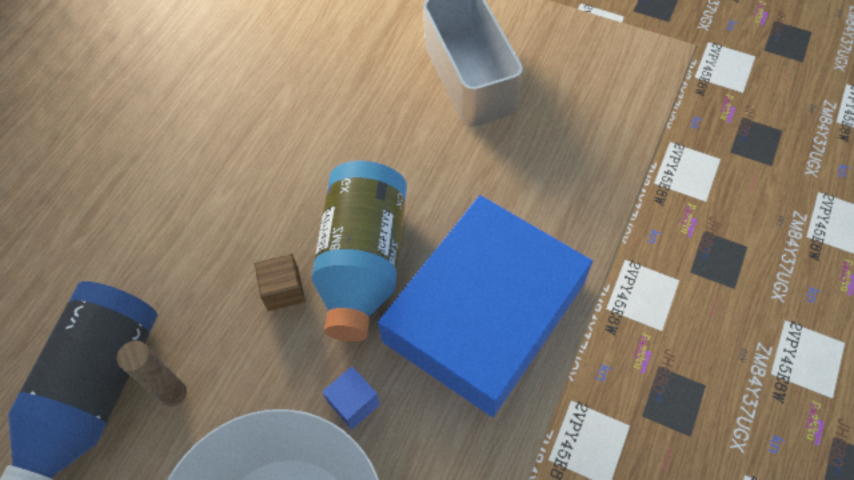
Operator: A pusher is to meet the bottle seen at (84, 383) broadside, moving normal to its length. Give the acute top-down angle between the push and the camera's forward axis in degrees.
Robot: 75°
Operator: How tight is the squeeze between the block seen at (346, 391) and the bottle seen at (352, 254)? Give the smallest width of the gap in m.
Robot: 0.022 metres
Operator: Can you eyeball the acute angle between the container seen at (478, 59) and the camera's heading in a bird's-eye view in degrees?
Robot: 17°
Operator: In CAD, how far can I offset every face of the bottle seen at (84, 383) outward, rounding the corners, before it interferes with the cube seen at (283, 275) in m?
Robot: 0.074 metres
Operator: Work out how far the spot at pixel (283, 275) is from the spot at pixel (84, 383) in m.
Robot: 0.149 metres
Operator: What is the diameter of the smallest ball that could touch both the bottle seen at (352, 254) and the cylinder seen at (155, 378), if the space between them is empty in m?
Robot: 0.107 metres
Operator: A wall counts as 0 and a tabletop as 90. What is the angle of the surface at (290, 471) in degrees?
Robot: 90°
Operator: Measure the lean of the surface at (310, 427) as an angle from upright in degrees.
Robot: 22°
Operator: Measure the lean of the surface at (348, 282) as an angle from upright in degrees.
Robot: 55°
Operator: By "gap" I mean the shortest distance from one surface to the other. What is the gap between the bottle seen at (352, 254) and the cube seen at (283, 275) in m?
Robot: 0.010 metres
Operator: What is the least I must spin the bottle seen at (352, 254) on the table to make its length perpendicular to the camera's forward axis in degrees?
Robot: 85°
